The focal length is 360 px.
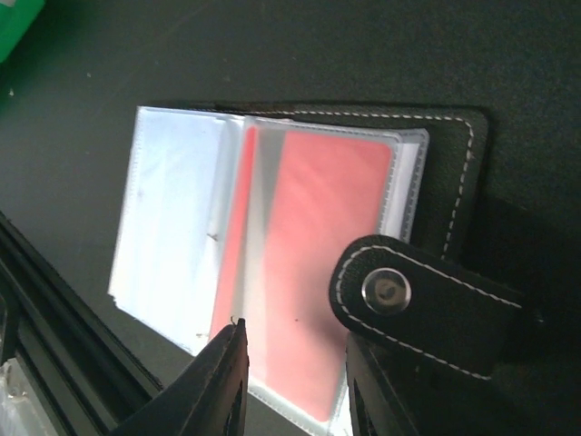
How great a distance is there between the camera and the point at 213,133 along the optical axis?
13.3 cm

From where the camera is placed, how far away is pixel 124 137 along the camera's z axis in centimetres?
19.5

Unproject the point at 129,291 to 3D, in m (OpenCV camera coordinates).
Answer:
(-0.074, 0.034, 0.167)

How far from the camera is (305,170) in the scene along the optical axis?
110 mm

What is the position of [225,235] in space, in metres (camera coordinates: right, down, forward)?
(-0.022, 0.006, 0.129)

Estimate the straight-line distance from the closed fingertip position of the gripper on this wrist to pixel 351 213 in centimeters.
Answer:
3.9

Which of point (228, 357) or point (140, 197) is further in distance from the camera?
point (140, 197)

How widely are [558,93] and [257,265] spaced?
0.307 ft

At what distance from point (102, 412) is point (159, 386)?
6.1 cm

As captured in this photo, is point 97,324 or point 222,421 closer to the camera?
point 222,421

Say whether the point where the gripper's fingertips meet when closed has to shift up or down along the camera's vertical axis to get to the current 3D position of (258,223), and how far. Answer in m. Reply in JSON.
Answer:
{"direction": "up", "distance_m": 0.032}

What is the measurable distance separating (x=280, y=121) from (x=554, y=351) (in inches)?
3.77

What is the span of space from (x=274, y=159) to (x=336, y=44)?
42mm

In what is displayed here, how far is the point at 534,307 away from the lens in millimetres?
81

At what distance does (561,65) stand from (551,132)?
0.048 ft

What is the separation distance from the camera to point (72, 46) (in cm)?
24.0

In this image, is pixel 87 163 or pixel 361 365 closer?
pixel 361 365

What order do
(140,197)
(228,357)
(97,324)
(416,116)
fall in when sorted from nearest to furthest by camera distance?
1. (228,357)
2. (416,116)
3. (140,197)
4. (97,324)

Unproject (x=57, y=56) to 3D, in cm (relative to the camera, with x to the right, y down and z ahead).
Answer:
(-16.7, -11.8, 25.5)

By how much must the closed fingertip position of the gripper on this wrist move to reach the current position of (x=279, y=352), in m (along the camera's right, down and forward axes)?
(-0.005, 0.010, 0.021)

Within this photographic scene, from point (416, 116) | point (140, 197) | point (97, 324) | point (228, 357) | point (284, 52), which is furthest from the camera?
point (97, 324)

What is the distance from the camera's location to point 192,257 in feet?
0.459

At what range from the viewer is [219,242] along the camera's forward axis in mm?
131

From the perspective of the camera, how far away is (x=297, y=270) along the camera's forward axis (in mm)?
112

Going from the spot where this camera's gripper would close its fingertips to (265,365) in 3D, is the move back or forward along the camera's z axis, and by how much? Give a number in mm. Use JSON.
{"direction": "forward", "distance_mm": 24}

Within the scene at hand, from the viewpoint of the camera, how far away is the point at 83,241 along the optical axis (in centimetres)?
22.5

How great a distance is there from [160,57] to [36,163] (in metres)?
0.175
